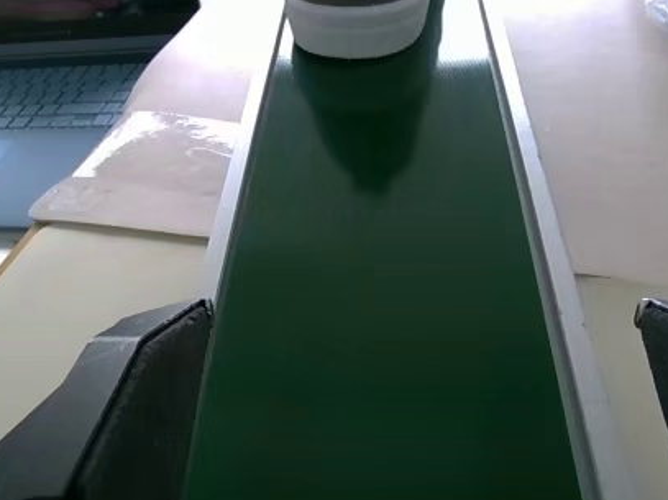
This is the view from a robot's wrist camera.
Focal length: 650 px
- Tell me if the spot at 18,107 is beyond 0.3 metres from the camera. (Y/N)
- Y
- What's the distance from my viewpoint to the spot at 186,163, in meters?
- The distance from the camera to the spot at 186,163 is 0.31 metres.
- Estimate the distance from the camera to the spot at 658,18. Report lengths in meters.
- Measured from the camera, the spot at 658,18 is 0.35 metres away.
- Give me the range from the camera to the spot at 105,148. Report lengths in meters.
- The camera depth at the spot at 105,148 is 0.33 metres.
- how far away is the spot at 18,107 from the spot at 634,90
Report lengths in meters.
- In the real scene, the spot at 634,90 and the spot at 18,107 are separated by 0.48 metres, point to point.
- Please tell me the depth of the spot at 179,228 as seen from the camera. Report lengths in meters.
- The spot at 179,228 sits 0.27 metres from the camera.
- The spot at 634,90: less than 0.15 metres from camera? (Y/N)
- N
- I'd like the distance from the camera to the spot at 156,430. Report lengths in meters.
- The distance between the lens and the spot at 156,430 is 0.08 metres.
